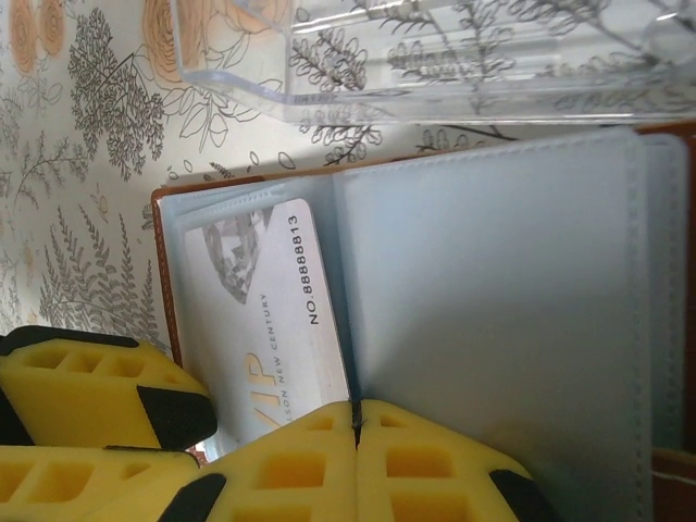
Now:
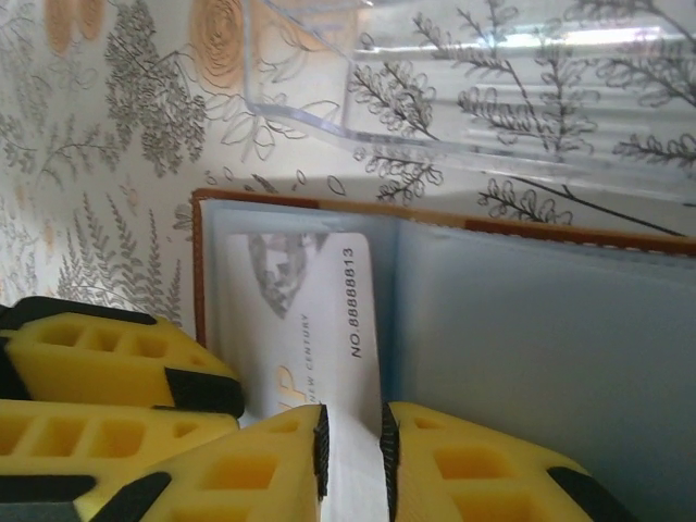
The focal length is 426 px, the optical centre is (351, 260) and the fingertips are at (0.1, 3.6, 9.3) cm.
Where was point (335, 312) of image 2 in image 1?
[290, 284]
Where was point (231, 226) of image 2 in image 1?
[188, 221]
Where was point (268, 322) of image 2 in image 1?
[231, 311]
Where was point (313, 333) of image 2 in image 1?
[273, 310]
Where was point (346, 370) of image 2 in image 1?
[307, 340]
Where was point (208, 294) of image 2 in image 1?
[175, 293]
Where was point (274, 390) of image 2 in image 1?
[246, 381]
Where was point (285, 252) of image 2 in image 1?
[238, 235]
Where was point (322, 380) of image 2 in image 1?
[287, 357]
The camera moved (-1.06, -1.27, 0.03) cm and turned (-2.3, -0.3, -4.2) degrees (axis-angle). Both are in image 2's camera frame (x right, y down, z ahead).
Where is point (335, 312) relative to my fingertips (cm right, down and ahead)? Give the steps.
In image 1: (290, 284)
Lens distortion: small
Corrected for the turn = (290, 284) rotated by (2.3, 0.3, 4.2) degrees = (291, 262)
Shift in y = 262 - 312 = -50 px
Pixels from centre = 262 - 260 = 2 px
Depth = (focal length * move down - pixels from centre * move ahead) / shift = (426 * (-1.27) - 2 * 0.03) / (-50) = (-541.02 - 0.06) / (-50) = -541.08 / (-50) = 10.8 cm
Right of the camera = (x - centre x) * depth / focal length = (335 - 351) * 10.8 / 426 = -0.4 cm
Down from the camera = (y - centre y) * depth / focal length = (312 - 260) * 10.8 / 426 = 1.3 cm
Offset = (right, down, depth) - fingertips = (-0.4, 1.3, 10.8) - (0.1, 3.6, 9.3) = (-0.5, -2.3, 1.5) cm
Between the fingers? no
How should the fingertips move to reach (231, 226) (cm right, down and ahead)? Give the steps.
In image 1: (188, 221)
Lens distortion: small
Corrected for the turn = (188, 221) rotated by (2.3, 0.3, 4.2) degrees = (194, 192)
Shift in x = 194 - 231 = -37 px
Pixels from centre = 194 - 351 = -157 px
Depth = (focal length * move right - pixels from centre * move ahead) / shift = (426 * (-1.06) - (-157) * 0.03) / (-37) = (-451.56 - (-4.71)) / (-37) = -446.85 / (-37) = 12.1 cm
Right of the camera = (x - centre x) * depth / focal length = (231 - 351) * 12.1 / 426 = -3.4 cm
Down from the camera = (y - centre y) * depth / focal length = (226 - 260) * 12.1 / 426 = -1.0 cm
Offset = (right, down, depth) - fingertips = (-3.4, -1.0, 12.1) - (0.1, 3.6, 9.3) = (-3.5, -4.6, 2.8) cm
Between the fingers? no
